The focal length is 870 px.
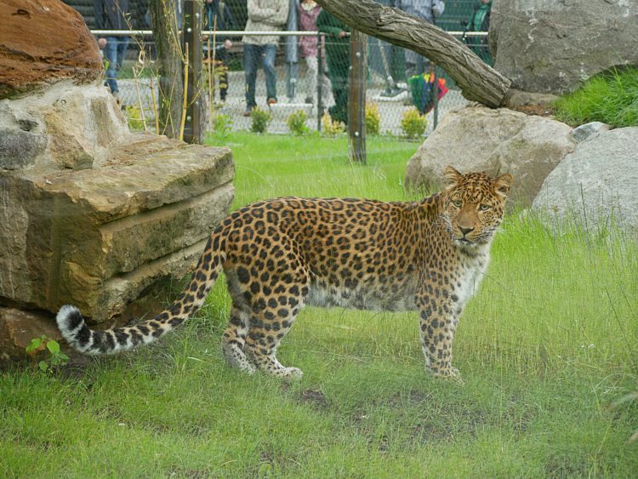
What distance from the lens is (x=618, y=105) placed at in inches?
344

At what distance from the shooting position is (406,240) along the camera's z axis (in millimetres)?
5703

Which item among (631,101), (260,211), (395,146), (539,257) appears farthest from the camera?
(395,146)

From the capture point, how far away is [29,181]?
4887 mm

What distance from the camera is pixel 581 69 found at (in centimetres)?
931

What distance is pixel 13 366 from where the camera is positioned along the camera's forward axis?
197 inches

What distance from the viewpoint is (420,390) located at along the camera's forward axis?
203 inches

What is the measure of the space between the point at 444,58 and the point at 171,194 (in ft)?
15.0

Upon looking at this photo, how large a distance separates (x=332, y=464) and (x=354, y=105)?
8.49 m

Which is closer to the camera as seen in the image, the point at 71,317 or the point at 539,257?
the point at 71,317

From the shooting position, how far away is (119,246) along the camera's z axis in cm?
493

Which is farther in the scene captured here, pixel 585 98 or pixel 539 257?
pixel 585 98

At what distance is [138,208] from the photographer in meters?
5.09

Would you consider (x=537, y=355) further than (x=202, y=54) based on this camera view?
No

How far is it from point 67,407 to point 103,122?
203 cm

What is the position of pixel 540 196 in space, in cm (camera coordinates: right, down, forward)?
(207, -40, 809)

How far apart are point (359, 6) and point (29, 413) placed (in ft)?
16.7

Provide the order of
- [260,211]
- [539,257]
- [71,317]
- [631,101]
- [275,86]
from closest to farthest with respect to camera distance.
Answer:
[71,317], [260,211], [539,257], [631,101], [275,86]

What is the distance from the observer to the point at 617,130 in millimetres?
8195

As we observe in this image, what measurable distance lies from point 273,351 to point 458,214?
1.42 meters

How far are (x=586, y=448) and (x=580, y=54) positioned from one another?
19.8 ft

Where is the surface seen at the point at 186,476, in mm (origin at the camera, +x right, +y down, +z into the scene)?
(-631, 1128, 4133)

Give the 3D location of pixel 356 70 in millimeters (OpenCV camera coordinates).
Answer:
(534, -2390, 12234)
